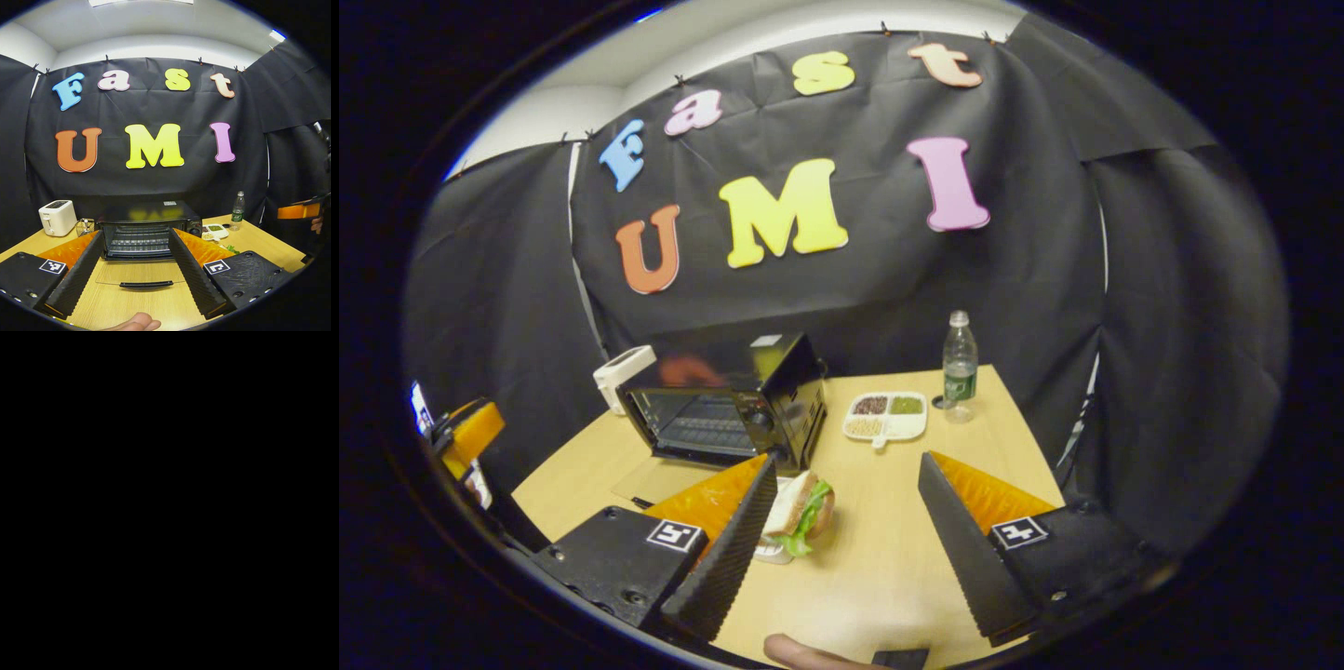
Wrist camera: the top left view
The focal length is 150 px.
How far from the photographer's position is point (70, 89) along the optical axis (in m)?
0.720

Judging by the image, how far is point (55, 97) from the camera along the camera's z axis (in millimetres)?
695

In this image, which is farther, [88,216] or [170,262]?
[88,216]

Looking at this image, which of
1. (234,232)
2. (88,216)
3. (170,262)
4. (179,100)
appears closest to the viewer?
(170,262)

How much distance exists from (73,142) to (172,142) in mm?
570

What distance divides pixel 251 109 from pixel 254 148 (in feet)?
1.083

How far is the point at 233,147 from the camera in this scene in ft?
2.817

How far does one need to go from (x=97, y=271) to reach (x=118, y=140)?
2.325ft

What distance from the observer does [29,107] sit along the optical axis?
1.945 ft

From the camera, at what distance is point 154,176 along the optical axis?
76.9cm

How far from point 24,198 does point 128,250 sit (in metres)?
0.750

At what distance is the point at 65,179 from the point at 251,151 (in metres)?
1.185

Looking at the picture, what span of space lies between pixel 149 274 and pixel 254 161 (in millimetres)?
929

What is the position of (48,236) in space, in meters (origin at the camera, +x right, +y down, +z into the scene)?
(-0.494, 0.361, 0.415)

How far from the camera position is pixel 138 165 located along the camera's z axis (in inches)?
29.99

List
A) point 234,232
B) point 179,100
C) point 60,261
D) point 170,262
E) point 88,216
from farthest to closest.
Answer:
point 179,100
point 88,216
point 234,232
point 170,262
point 60,261

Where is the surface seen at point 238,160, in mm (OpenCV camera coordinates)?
(477, -34, 866)

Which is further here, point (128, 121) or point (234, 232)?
point (128, 121)

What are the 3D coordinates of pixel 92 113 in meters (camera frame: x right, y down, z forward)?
(-0.424, -0.360, 0.749)

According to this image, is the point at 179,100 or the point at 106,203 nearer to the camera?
the point at 106,203

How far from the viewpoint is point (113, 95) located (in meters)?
0.776

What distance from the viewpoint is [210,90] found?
0.879m

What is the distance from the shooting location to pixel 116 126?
77.1 centimetres
